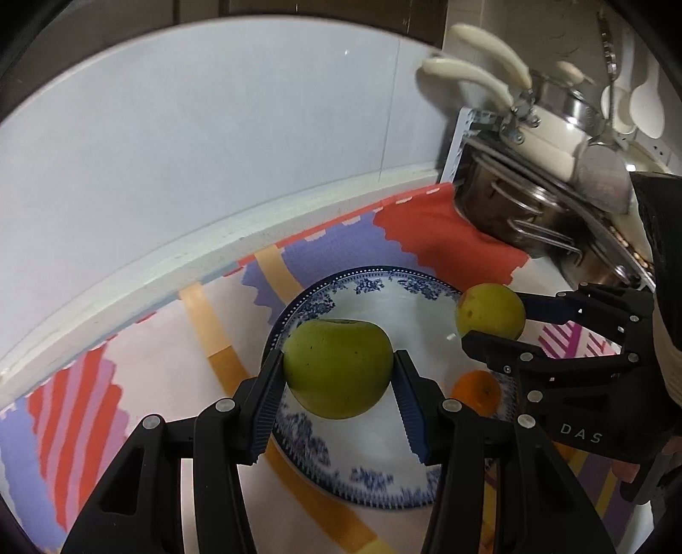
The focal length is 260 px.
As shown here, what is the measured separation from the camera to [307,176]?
0.850ft

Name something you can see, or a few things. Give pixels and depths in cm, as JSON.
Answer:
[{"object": "blue-and-white plate", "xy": [371, 482], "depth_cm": 14.0}, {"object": "green apple", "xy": [338, 367], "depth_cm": 9.2}]

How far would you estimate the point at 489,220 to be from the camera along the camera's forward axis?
0.33 m

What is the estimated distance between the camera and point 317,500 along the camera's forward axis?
13.7cm

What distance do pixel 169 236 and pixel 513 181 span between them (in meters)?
0.39

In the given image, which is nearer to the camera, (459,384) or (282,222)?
(459,384)

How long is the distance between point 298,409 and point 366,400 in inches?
3.77

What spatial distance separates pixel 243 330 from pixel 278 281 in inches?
2.49

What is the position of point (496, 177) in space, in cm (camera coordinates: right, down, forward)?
(21.2, -15.0, 27.9)

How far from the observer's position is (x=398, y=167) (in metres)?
0.34

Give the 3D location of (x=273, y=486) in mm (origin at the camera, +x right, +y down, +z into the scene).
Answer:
(-45, 137, 141)

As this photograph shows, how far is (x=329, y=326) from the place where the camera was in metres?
0.10

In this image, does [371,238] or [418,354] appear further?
[371,238]

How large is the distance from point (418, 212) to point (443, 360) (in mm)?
225

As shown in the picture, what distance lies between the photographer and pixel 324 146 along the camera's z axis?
9.60 inches

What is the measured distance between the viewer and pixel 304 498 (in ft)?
0.45

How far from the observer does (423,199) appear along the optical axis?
0.35 m

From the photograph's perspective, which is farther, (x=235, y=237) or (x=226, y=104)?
(x=235, y=237)
